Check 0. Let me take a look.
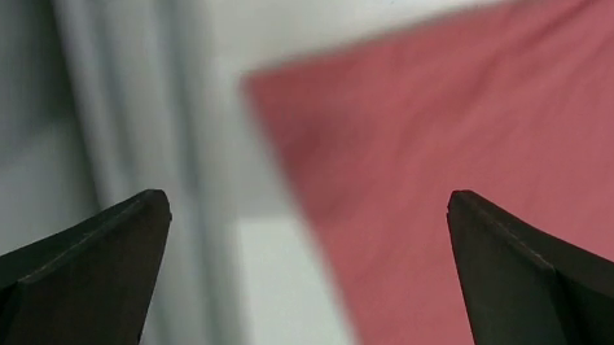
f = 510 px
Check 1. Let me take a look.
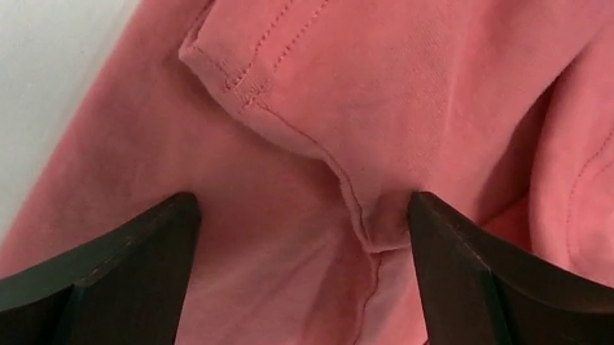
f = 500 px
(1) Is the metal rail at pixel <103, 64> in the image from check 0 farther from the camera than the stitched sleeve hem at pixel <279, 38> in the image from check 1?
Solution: yes
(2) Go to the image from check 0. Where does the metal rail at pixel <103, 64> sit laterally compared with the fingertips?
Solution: left 8 centimeters
